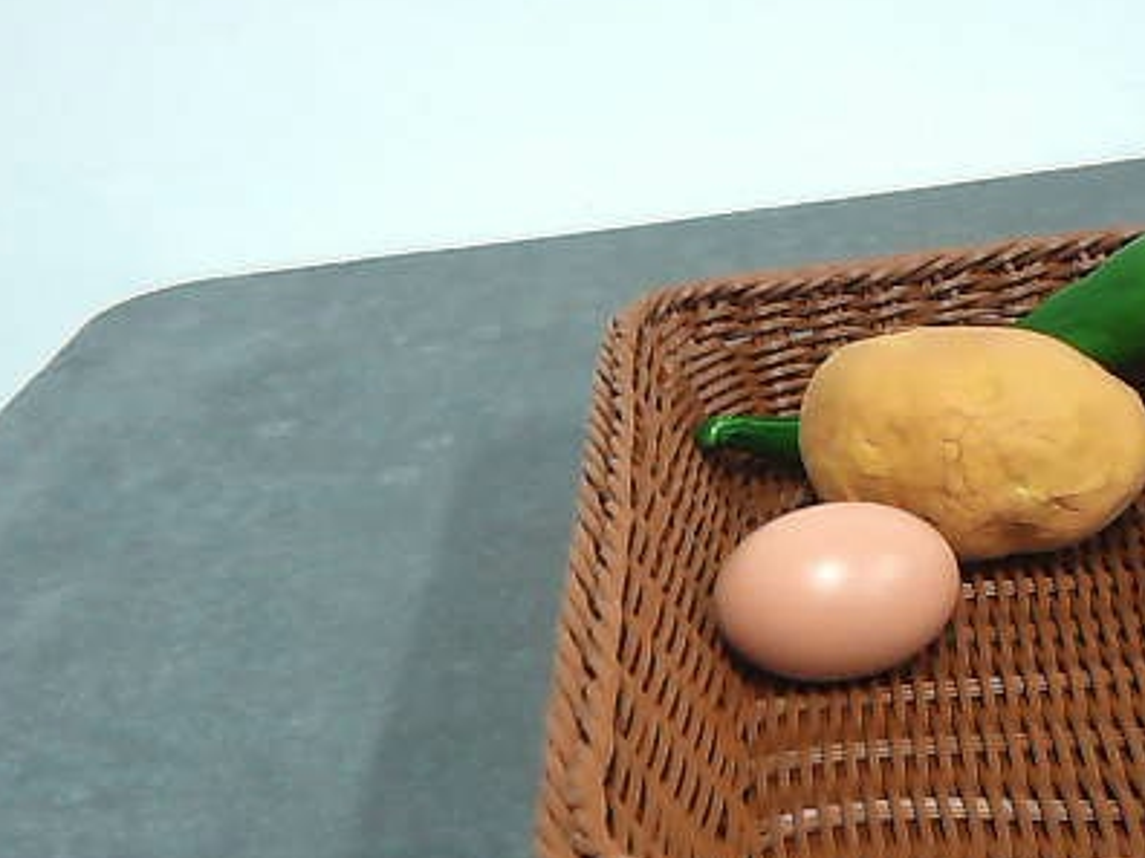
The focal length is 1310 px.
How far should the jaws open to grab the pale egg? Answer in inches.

2.3 inches

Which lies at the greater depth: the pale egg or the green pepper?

the green pepper

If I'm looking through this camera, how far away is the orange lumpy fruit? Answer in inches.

13.0 inches

